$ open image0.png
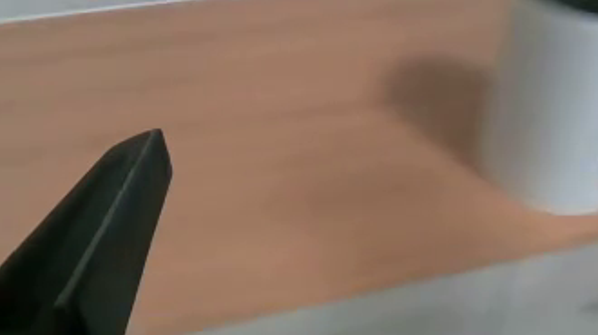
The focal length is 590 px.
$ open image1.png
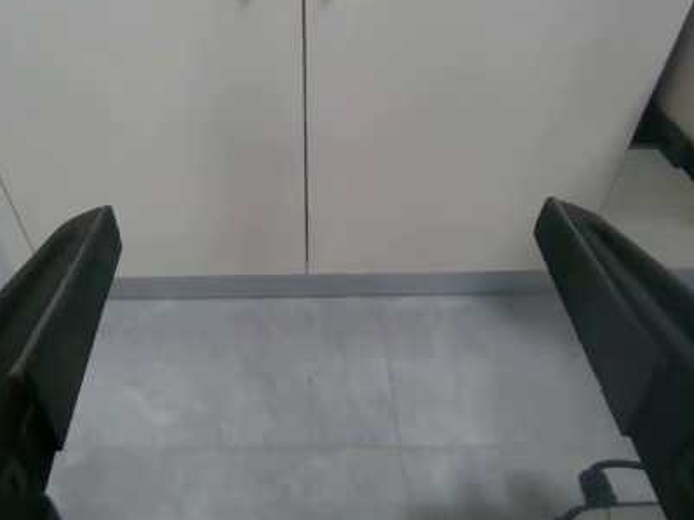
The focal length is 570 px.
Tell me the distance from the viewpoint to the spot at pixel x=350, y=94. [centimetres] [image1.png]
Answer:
67 cm.
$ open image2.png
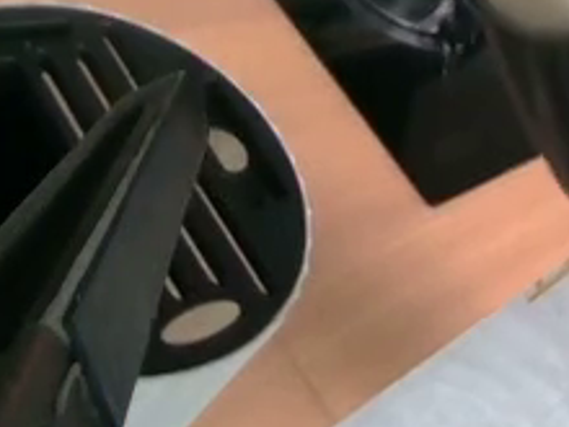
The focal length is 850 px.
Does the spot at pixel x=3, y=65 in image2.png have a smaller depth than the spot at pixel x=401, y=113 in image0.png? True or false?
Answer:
True.
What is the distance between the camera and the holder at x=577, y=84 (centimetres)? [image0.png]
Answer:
45 cm.
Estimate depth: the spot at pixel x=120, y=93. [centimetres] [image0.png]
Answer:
73 cm.
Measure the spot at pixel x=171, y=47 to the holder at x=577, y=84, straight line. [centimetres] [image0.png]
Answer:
54 cm.
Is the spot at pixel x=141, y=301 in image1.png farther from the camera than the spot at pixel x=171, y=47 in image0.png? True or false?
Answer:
True.
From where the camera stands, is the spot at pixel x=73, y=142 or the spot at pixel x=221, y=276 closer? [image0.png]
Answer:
The spot at pixel x=221, y=276.
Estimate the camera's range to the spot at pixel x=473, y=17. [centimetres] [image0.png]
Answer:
85 cm.
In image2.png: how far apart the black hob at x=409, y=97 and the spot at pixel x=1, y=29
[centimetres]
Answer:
47 cm.
